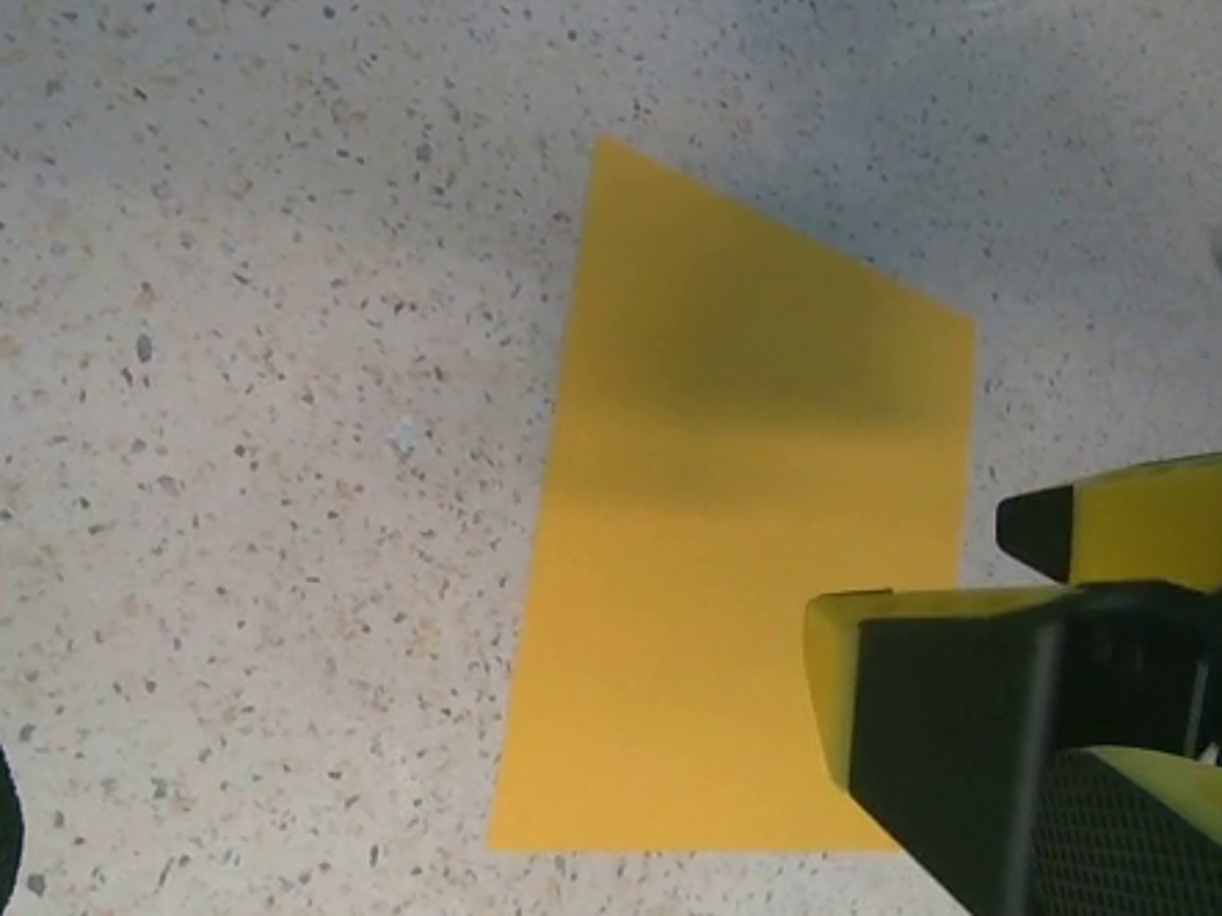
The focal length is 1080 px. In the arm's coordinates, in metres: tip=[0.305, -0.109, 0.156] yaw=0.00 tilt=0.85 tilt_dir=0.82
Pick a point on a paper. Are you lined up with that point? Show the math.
Paper: pixel (759, 453)
Where the gripper would land if it went straight down: (74, 636)
Offset right in the picture ≈ 0.198 m
Offset up in the picture ≈ 0.043 m
Picture right, in the arm's axes = (cos(yaw), sin(yaw)) = (cos(0.00), sin(0.00)) = (1.000, 0.000)
Picture up, in the arm's axes = (-sin(yaw), cos(yaw)) = (0.000, 1.000)
Move = offset right × picture right + offset up × picture up = 0.198 × (1.000, 0.000) + 0.043 × (0.000, 1.000) = (0.198, 0.043) m
New position = tip + move = (0.305, -0.109) + (0.198, 0.043) = (0.503, -0.066) m
Length of the move = √(0.198² + 0.043²) = 0.203 m
Lined up (within 0.02 m)? 0.203 ≥ 0.02, so no
